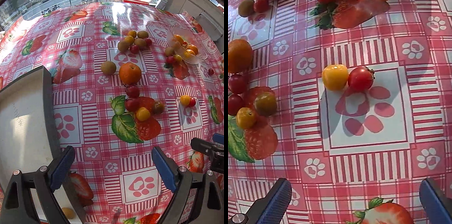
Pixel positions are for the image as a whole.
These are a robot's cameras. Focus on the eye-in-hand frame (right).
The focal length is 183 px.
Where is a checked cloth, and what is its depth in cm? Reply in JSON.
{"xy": [368, 166], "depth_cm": 15.1}
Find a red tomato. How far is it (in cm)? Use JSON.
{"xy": [360, 78], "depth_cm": 13.6}
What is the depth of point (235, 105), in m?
0.157
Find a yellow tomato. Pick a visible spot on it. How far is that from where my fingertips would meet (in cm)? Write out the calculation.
Where the fingertips would meet: at (356, 181), depth ≈ 12.9 cm
Yellow tomato: at (335, 76), depth ≈ 13.8 cm
Ahead = object depth - fingertip depth = 13.8 - 12.9 = 0.9 cm
Right of the fingertips ≈ -1.7 cm
Down from the fingertips ≈ -7.9 cm
Total distance = sqrt(ahead^2 + right^2 + down^2) = sqrt(0.9^2 + (-1.7)^2 + (-7.9)^2) = 8.1 cm
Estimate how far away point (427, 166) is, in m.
0.142
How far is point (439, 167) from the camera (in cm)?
14.0
